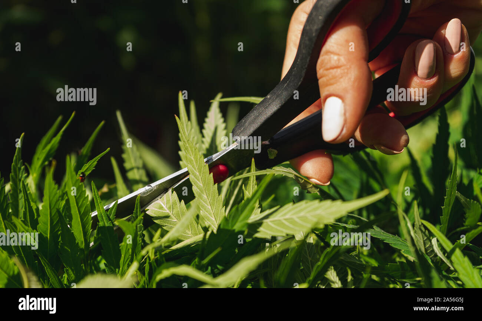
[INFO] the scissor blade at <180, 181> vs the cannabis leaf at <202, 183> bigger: scissor blade
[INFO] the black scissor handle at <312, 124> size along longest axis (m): 0.099
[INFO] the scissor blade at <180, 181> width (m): 0.012
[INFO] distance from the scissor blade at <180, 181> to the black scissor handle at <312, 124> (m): 0.058
